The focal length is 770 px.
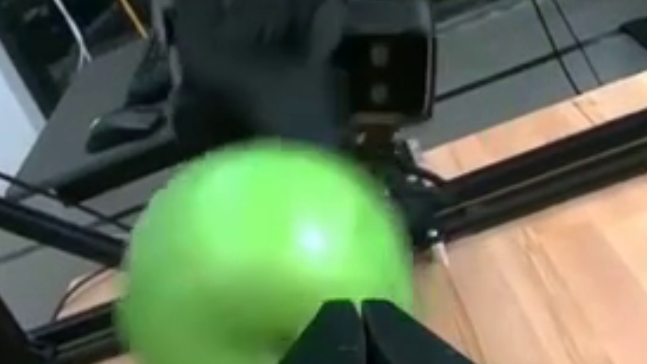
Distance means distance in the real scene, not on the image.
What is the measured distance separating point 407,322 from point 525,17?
11.837 ft

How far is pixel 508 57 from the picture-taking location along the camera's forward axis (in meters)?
3.186

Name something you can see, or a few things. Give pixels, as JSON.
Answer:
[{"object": "apple", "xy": [251, 284]}]

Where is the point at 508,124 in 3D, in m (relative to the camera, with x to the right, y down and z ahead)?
(0.199, -0.062, 0.833)

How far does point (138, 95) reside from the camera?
111.6cm

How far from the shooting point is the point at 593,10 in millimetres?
3267

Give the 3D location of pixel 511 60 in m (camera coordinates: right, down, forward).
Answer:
(0.761, -0.495, 3.153)

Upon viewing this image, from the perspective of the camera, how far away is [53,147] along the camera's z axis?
1144 millimetres

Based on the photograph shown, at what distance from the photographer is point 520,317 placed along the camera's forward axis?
0.569 m

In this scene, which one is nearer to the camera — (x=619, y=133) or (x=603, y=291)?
(x=603, y=291)

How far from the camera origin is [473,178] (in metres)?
0.730

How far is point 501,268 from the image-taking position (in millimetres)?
626

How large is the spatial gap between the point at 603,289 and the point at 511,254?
0.304ft

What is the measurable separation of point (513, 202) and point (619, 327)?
182 millimetres

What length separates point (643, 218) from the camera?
61.8 centimetres

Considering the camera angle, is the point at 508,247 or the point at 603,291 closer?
the point at 603,291

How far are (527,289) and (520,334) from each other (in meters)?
0.051
